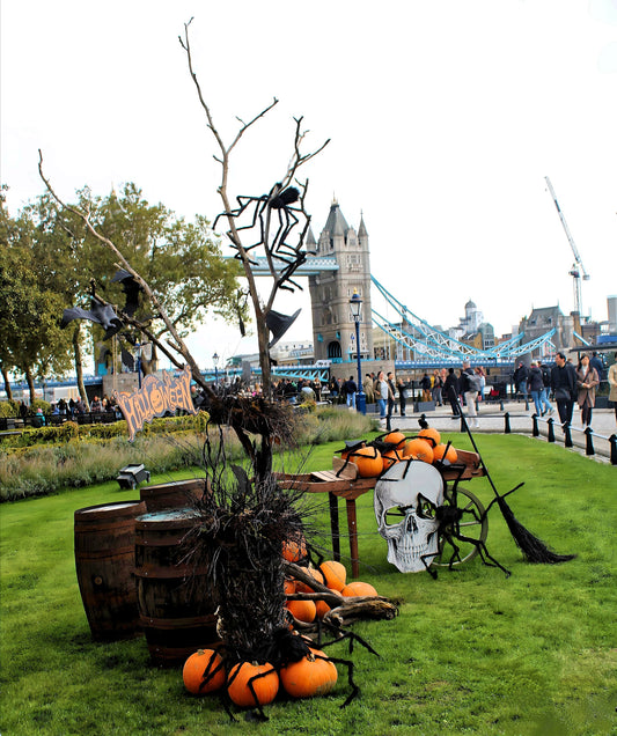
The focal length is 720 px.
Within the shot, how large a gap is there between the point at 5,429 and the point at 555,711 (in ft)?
83.0

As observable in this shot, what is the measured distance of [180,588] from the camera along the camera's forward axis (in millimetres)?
4227

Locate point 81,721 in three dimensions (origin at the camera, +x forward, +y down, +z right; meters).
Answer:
(3.90, 1.91, -1.23)

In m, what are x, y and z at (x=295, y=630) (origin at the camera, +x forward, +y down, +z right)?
(4.42, 1.61, -0.08)

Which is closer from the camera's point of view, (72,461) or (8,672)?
(8,672)

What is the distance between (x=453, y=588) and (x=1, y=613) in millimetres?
3773

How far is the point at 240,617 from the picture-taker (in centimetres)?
380

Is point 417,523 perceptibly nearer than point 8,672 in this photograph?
No

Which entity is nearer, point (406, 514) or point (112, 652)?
point (112, 652)

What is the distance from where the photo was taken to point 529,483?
919 cm

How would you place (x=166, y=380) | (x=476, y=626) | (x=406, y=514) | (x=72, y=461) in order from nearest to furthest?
(x=476, y=626) → (x=406, y=514) → (x=166, y=380) → (x=72, y=461)

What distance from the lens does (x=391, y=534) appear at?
228 inches

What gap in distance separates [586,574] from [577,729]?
2.29 meters

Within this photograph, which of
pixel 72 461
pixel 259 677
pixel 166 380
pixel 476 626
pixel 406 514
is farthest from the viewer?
pixel 72 461

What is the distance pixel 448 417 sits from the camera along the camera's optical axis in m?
22.7

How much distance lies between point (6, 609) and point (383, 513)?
132 inches

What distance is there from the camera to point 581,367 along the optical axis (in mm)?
17109

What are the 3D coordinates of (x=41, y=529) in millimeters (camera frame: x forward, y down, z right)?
(9633, 2156, -3571)

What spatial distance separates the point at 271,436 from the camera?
4.10 m

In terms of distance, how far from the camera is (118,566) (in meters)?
5.08

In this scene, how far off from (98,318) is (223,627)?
1.85m

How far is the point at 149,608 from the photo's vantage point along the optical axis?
4.33 meters

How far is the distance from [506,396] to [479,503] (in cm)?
3188
